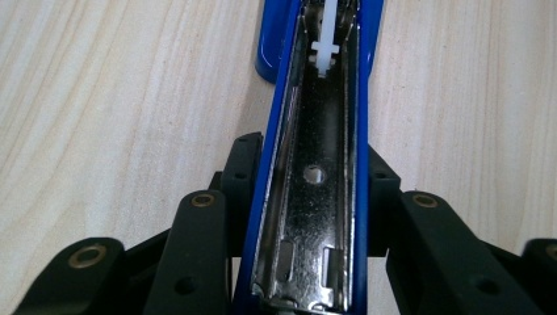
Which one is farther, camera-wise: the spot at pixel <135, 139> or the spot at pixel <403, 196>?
That would be the spot at pixel <135, 139>.

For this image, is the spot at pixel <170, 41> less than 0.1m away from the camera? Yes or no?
no

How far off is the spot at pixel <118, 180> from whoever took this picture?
Close to 0.114m.

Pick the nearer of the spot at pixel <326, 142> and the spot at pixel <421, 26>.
Looks like the spot at pixel <326, 142>.

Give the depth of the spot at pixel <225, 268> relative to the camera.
Approximately 0.052m.

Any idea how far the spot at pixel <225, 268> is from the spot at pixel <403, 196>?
Just about 0.048m.

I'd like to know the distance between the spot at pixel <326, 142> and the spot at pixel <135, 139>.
My estimate is 0.083m.

